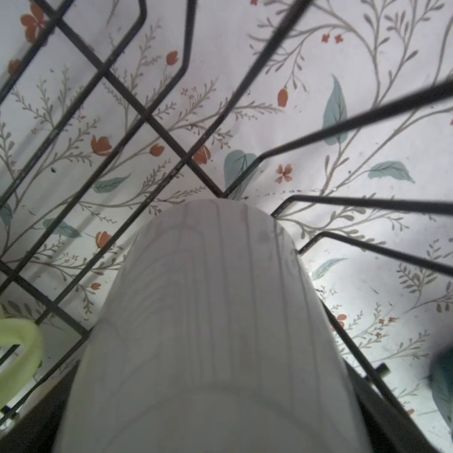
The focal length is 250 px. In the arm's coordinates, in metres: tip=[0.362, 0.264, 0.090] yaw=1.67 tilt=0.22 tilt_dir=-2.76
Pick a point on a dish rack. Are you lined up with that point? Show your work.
Dish rack: at (395, 435)
Where the gripper would land: (217, 274)
Offset right in the image ≈ 0.048 m
Offset up in the image ≈ 0.006 m (measured in the arm's xy plane; from this camera angle, the point appears below the landing spot)
Image right, in the arm's axes = (cos(yaw), sin(yaw)) = (cos(1.67), sin(1.67)) = (-0.099, 0.995)
Image up, in the arm's axes = (-sin(yaw), cos(yaw)) = (-0.995, -0.099)
Move = offset right × image right + offset up × image up = 0.048 × (-0.099, 0.995) + 0.006 × (-0.995, -0.099) = (-0.011, 0.047) m
Goal = tip + move = (0.362, 0.264) + (-0.011, 0.047) = (0.351, 0.311) m
Distance to move = √((-0.011)² + 0.047²) = 0.048 m
Lined up (within 0.02 m)? 0.048 ≥ 0.02, so no
